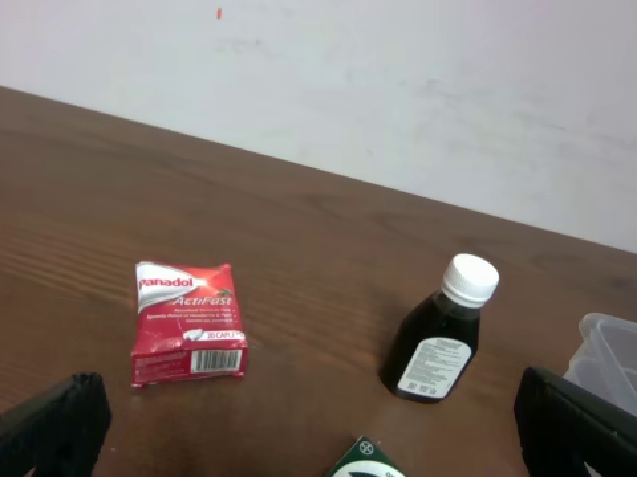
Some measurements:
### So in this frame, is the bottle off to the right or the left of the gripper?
right

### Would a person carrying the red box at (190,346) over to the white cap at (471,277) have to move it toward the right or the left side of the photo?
right

